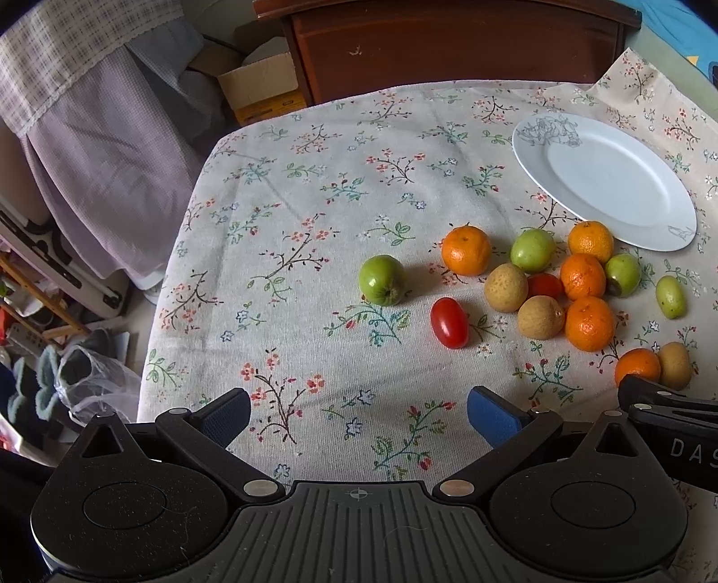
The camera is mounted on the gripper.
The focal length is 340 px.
[request] I want to know how far the round green fruit at <382, 280> is from the camera. [centimeters] Leave out the unit.
[reply] 18.8
[request] Note to self: check how much farther the spot at pixel <497, 72> is from the camera than the spot at pixel <267, 293>. [centimeters] Leave out the unit.
[reply] 9.5
[request] Camera-to-spot at pixel <426, 463> range? [centimeters] Leave out the unit.
[reply] 15.4
[request] Find the distance between the spot at pixel <470, 80> and the camera. [centimeters] Leave out the unit.
[reply] 33.1
[request] What distance is the spot at pixel <320, 426> from the camera at? [centimeters] Leave out the unit.
[reply] 17.3
[request] Could you check which is nearer to the camera, the spot at pixel <95, 268> or the spot at pixel <357, 214>?
[reply] spot at pixel <357, 214>
